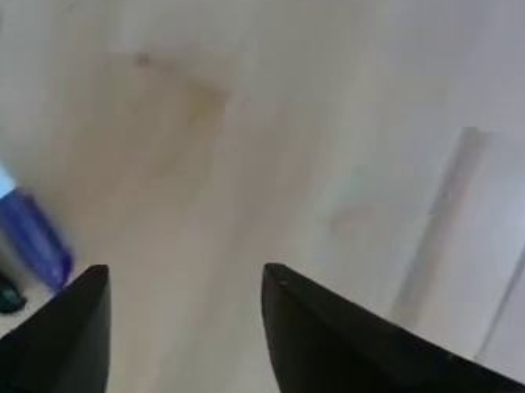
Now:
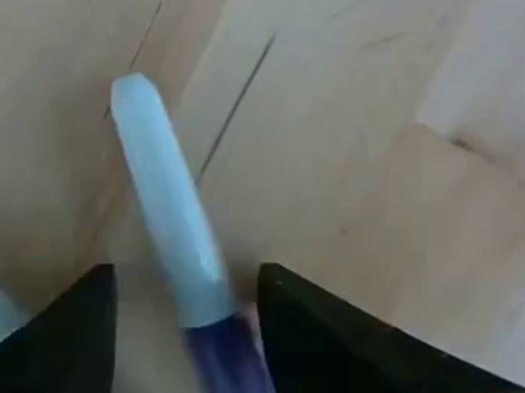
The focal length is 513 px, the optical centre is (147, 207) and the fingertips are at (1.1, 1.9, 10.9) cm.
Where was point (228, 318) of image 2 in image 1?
[9, 195]
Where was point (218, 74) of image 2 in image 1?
out of view
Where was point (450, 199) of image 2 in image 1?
[143, 100]
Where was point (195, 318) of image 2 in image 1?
out of view
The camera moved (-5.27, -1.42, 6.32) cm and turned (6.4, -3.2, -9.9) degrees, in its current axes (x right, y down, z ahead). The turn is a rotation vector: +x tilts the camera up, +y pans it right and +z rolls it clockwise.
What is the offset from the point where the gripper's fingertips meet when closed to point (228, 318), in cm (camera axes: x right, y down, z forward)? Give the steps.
In image 1: (9, 195)
Lens distortion: small
Without the rotation = (9, 195) rotated by (-6.4, 3.2, 9.9) degrees = (38, 231)
Shift in x = 38 - 228 = -190 px
Pixels from centre = 38 - 147 = -109 px
Depth = (focal length * move right - pixels from centre * move ahead) / shift = (513 * (-5.27) - (-109) * 6.32) / (-190) = (-2703.51 - (-688.88)) / (-190) = -2014.63 / (-190) = 10.6 cm
Right of the camera = (x - centre x) * depth / focal length = (228 - 147) * 10.6 / 513 = 1.7 cm
Down from the camera = (y - centre y) * depth / focal length = (318 - 207) * 10.6 / 513 = 2.3 cm
From the fingertips = (right, down, depth) - fingertips = (1.7, 2.3, 10.6) - (1.1, 1.9, 10.9) = (0.6, 0.4, -0.3) cm
If I closed now, would that point be between the fingertips? yes
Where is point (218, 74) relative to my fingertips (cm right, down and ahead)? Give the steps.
In image 1: out of view, so can't triangulate
Depth by eye ≈ 10.6 cm
Right of the camera = (x - centre x) * depth / focal length = (218 - 147) * 10.6 / 513 = 1.5 cm
Down from the camera = (y - centre y) * depth / focal length = (74 - 207) * 10.6 / 513 = -2.7 cm
From the fingertips = (right, down, depth) - fingertips = (1.5, -2.7, 10.6) - (1.1, 1.9, 10.9) = (0.4, -4.6, -0.3) cm
If I closed now, would that point be between the fingertips? no
